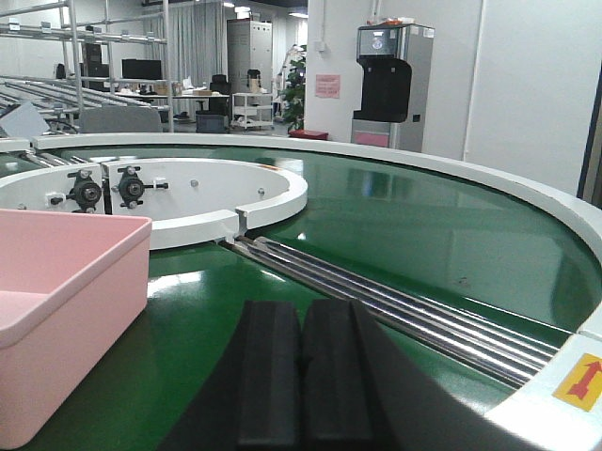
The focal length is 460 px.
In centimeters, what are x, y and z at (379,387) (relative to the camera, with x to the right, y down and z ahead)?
(1.4, 3.1, 8.1)

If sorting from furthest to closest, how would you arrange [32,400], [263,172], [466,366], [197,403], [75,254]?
[263,172]
[75,254]
[466,366]
[32,400]
[197,403]

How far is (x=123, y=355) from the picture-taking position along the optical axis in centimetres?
43.3

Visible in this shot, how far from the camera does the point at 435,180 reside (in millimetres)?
1188

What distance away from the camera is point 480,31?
294.2cm

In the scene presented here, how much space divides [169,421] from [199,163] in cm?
87.6

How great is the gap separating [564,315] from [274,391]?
0.554 metres

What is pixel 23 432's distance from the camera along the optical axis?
1.066 feet

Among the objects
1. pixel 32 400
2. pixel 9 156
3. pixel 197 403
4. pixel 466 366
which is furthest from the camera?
pixel 9 156

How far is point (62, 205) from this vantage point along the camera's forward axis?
1.007 metres

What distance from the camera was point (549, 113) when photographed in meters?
2.764

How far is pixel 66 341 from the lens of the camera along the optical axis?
36.0cm

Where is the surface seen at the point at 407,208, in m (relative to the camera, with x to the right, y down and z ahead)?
(0.218, -0.004, 0.945)

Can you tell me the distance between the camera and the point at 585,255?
28.36 inches

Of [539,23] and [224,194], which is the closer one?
[224,194]

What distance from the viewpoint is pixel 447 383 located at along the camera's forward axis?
416 mm

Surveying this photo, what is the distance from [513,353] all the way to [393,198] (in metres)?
0.577

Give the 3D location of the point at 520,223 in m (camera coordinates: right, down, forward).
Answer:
(0.410, 0.025, 0.869)

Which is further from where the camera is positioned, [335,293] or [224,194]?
[224,194]

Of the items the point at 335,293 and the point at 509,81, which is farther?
the point at 509,81

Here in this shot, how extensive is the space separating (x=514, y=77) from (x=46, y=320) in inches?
120.61

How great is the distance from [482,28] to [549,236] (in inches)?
99.91

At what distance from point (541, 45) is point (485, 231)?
2418 millimetres
